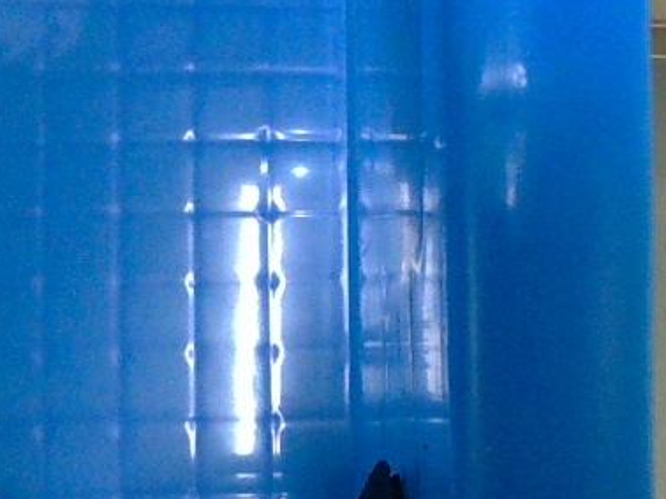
If you stretched a string from the spot at pixel <573, 52> straight to the spot at pixel <74, 290>, how long would it be, in inches?
7.4 in

Which of the spot at pixel <145, 163> or the spot at pixel <573, 52> is the shorter distance from the camera?
The spot at pixel <573, 52>

Need depth of the spot at pixel <99, 46> from the camera. I need it in inches.
8.9 in

Find out if the spot at pixel <25, 364> is farther than 20 in from the camera
Write 1 for yes and 0 for no.
0

Need the camera-distance difference: the spot at pixel <74, 290> minus the spot at pixel <555, 496>. I need it in inches.
6.3 in

Kindly provide the distance between the spot at pixel <145, 163> and the spot at pixel <99, 46>. I need it in inches.
1.5 in

Distance from camera to the spot at pixel <455, 314>: does it exceed 4 in? Write 1 for yes and 0 for no.
0

